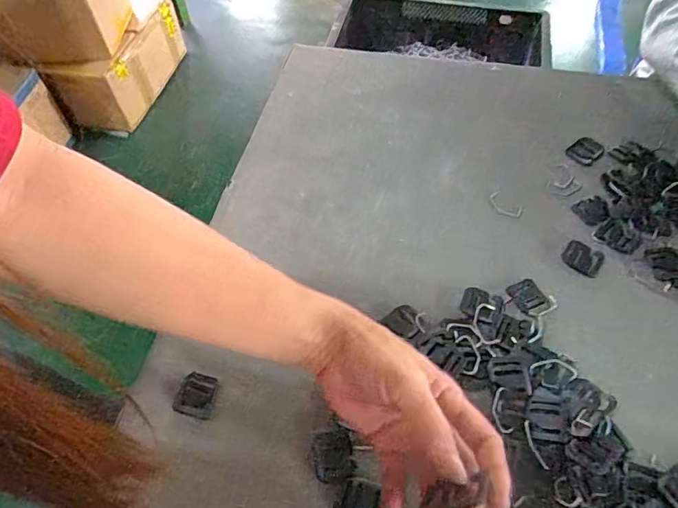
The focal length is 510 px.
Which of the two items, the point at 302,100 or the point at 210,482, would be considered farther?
the point at 302,100

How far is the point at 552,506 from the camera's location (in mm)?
362

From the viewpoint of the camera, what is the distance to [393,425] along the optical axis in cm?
32.0

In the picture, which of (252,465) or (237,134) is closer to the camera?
(252,465)

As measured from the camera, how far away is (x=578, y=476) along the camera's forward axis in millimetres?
369

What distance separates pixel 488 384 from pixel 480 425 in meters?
0.132

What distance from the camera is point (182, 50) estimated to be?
174.6cm

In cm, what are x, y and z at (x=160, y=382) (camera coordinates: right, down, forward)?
(-15.1, 10.9, 43.3)

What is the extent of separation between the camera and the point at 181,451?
1.310ft

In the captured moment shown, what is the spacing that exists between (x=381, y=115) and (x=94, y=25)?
1.073 m

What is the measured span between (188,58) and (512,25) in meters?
1.246

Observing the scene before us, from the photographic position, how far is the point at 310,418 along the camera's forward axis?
0.406 metres

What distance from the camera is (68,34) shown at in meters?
1.331

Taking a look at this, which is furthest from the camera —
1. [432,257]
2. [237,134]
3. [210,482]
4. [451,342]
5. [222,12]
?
[222,12]

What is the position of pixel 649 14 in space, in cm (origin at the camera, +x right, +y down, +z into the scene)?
(35.8, -27.7, 59.1)

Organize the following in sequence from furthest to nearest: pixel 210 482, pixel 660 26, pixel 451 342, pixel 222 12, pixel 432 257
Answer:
pixel 222 12
pixel 660 26
pixel 432 257
pixel 451 342
pixel 210 482

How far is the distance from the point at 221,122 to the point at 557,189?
122.0 centimetres

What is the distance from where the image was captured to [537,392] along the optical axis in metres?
0.409

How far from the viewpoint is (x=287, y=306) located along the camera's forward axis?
0.313m

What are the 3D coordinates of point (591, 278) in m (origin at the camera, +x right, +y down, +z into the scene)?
(0.236, 0.023, 0.478)

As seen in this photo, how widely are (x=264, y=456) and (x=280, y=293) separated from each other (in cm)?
15.8

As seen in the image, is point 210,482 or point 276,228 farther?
point 276,228

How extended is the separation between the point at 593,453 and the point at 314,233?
1.016 ft
